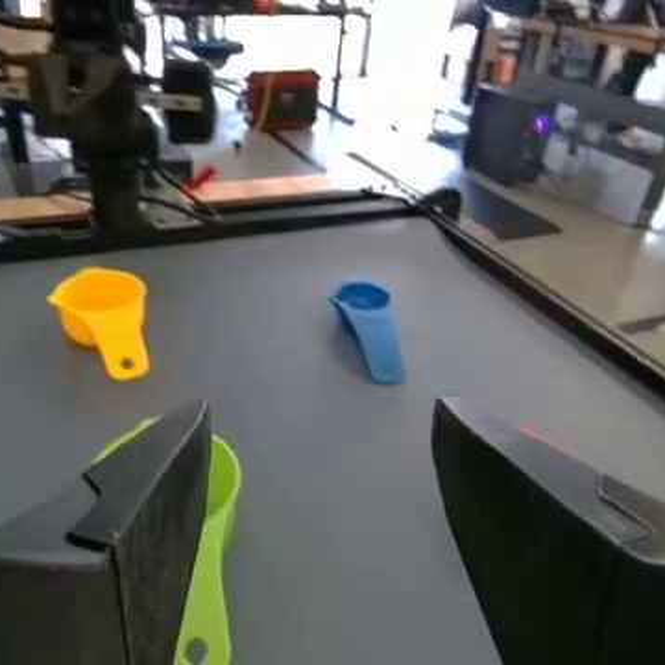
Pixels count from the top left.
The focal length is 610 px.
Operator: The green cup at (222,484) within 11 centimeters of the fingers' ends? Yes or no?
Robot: No.
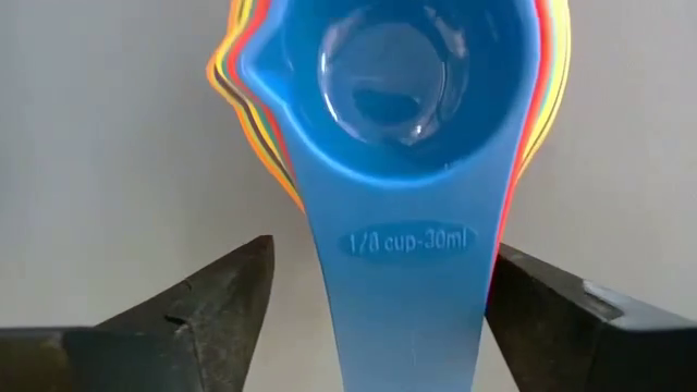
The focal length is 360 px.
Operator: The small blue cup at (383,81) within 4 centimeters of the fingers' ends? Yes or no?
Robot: No.
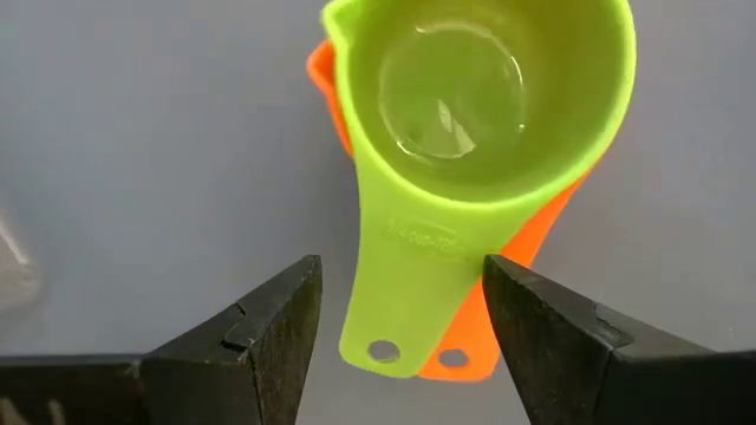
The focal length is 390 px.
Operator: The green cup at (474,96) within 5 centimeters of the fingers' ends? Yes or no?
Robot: No.
